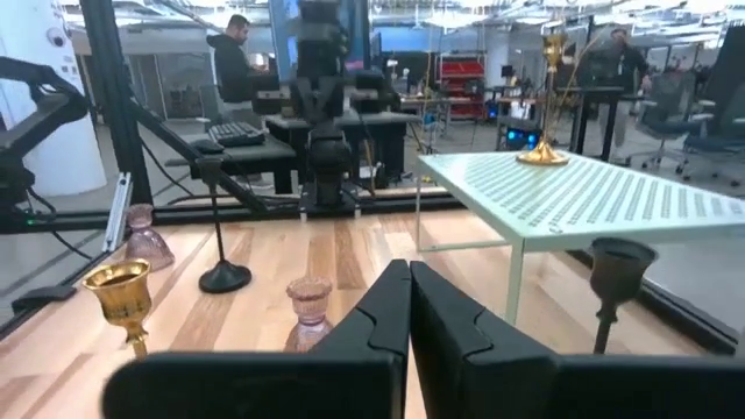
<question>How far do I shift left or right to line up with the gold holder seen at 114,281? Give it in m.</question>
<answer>0.161 m left</answer>
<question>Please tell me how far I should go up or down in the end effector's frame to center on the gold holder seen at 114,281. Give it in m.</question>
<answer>0.059 m down</answer>
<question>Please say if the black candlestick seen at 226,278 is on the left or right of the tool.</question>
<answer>left</answer>
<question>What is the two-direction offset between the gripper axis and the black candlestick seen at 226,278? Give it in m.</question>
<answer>0.207 m left, then 0.204 m down</answer>
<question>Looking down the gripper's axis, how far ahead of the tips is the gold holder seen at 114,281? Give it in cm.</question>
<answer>9.4 cm</answer>
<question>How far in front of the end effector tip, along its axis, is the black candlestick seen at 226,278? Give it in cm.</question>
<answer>34.2 cm</answer>
